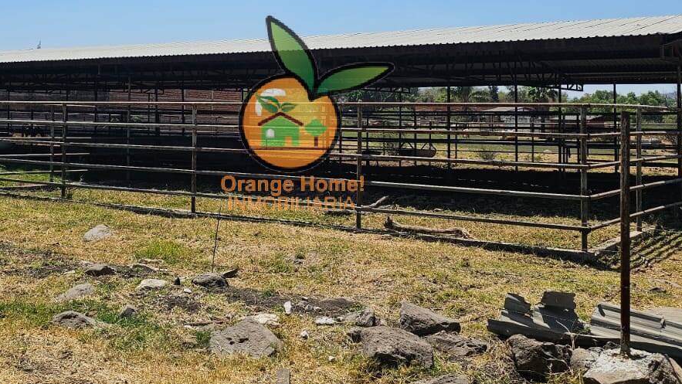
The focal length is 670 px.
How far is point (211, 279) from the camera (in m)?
6.75
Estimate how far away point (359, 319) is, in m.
5.54
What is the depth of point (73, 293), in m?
6.16
